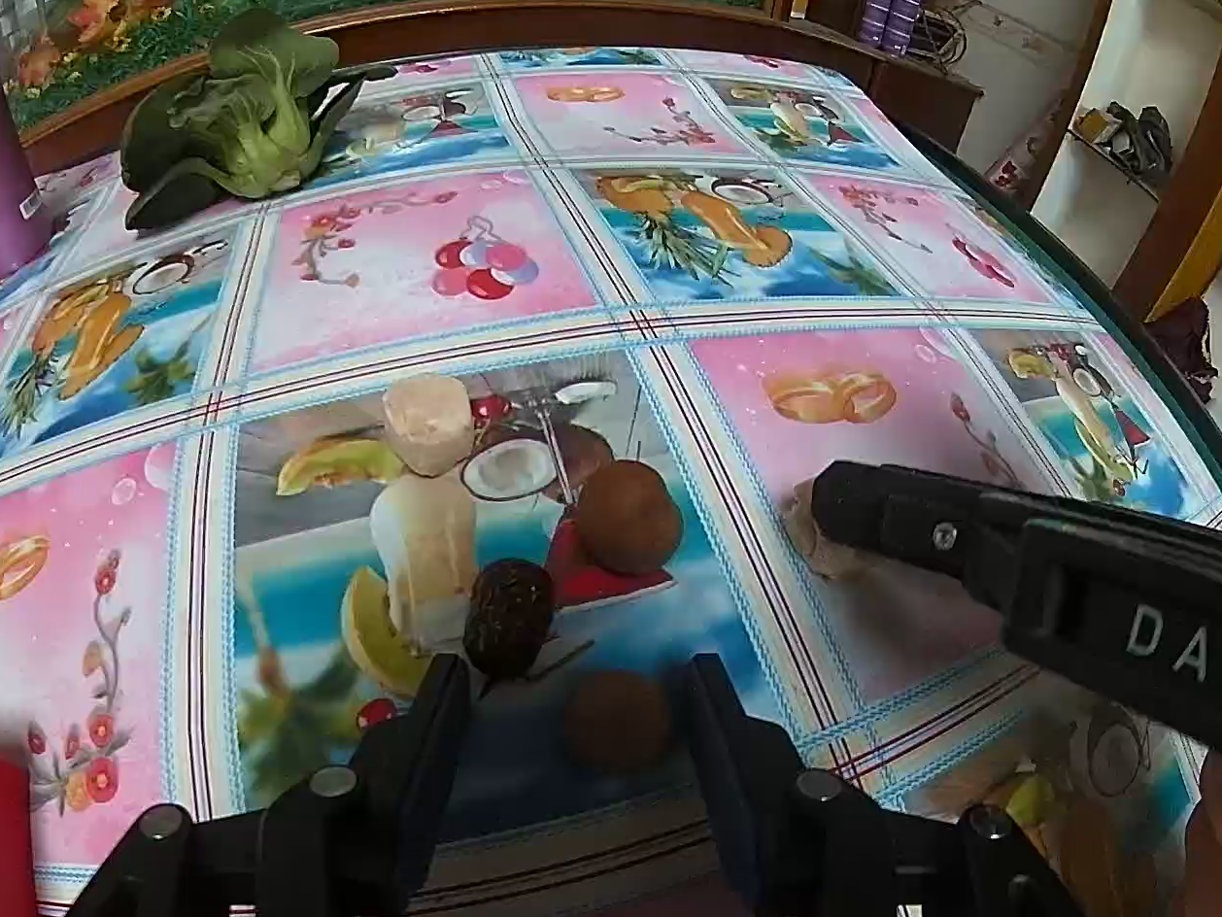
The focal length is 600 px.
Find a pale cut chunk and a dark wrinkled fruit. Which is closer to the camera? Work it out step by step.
Pale cut chunk: pixel (428, 422), depth ≈ 14.7 cm
Dark wrinkled fruit: pixel (507, 608), depth ≈ 12.2 cm
Compare the depths: 12.2 < 14.7
Closer to the camera: dark wrinkled fruit
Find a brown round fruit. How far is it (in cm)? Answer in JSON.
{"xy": [615, 716], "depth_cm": 11.5}
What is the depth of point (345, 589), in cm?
13.7
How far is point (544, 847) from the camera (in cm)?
10.8
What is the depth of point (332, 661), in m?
0.13
